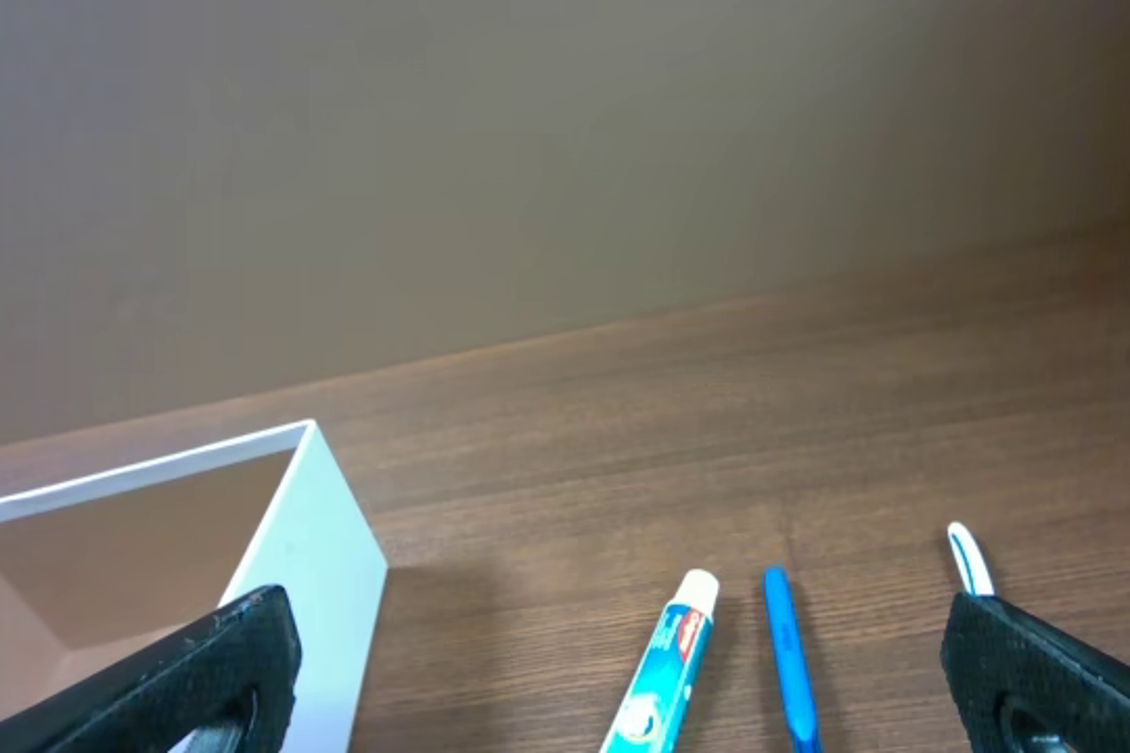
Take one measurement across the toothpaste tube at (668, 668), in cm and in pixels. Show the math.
Real size ≈ 2.1 cm
Edges: (645, 658), (693, 680)
Size in pixels = √((693 − 645)² + (680 − 658)²) = 53 px
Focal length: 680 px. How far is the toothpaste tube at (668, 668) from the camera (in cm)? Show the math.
Depth = focal length × real size ÷ size in pixels = 680 × 2.1 ÷ 53 = 26.9 cm
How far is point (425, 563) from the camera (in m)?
0.382
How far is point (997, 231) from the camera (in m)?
0.607
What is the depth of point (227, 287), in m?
0.599
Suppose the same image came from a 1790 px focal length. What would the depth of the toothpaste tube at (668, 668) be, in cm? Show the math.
Depth = focal length × real size ÷ size in pixels = 1790 × 2.1 ÷ 53 = 70.9 cm
